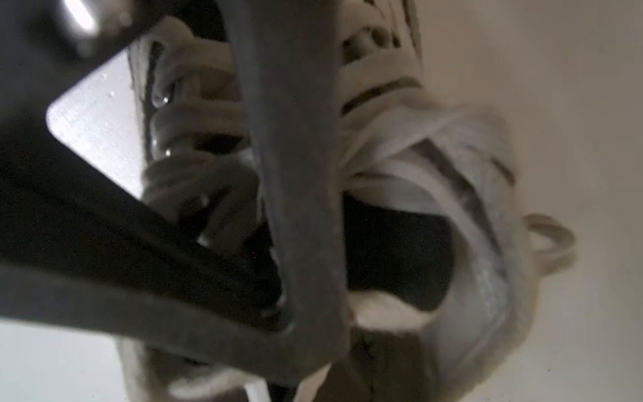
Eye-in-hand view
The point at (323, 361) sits 7 cm from the camera.
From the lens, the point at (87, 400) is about 17 cm away.
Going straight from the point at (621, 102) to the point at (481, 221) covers 14 cm.
